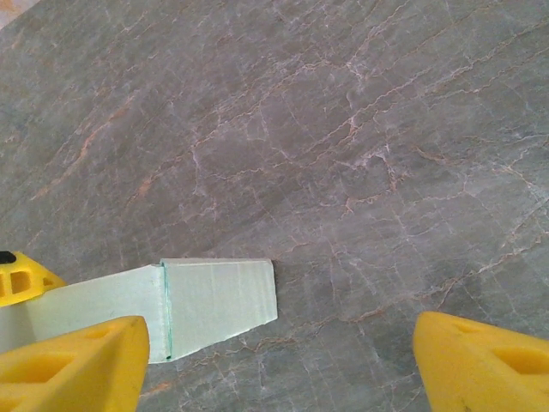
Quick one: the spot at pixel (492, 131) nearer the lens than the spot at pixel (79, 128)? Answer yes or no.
yes
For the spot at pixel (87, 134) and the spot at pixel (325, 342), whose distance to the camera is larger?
the spot at pixel (87, 134)
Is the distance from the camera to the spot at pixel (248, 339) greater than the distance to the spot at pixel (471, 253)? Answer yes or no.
yes
